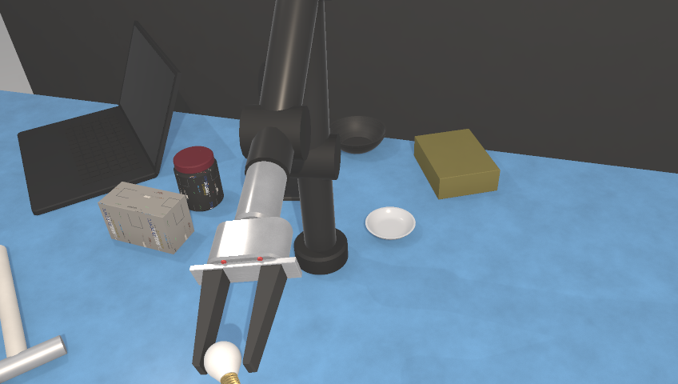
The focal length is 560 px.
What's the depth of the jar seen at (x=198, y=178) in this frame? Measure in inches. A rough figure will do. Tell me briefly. Estimated at 37 inches.
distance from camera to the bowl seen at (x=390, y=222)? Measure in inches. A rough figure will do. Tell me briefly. About 37 inches.
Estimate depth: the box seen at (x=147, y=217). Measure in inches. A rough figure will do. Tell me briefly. 34 inches from the camera.
